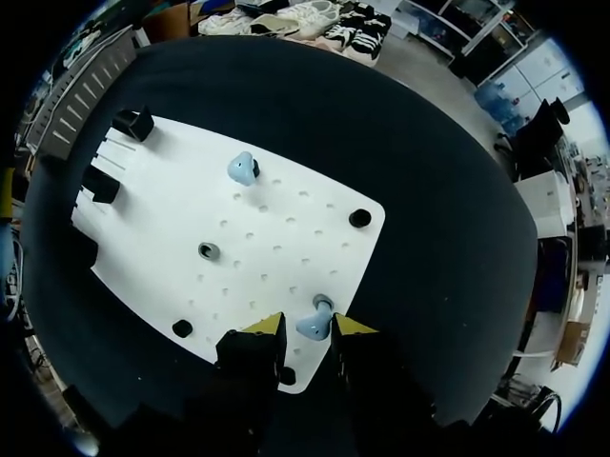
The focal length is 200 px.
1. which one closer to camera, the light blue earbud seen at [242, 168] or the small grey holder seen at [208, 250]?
the light blue earbud
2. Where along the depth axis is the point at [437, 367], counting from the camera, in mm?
~146 mm
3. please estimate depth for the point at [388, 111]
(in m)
~0.159 m
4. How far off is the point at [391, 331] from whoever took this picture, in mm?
~142 mm
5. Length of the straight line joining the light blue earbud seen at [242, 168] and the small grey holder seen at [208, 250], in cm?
~5.8 cm
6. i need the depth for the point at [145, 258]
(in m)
~0.114 m
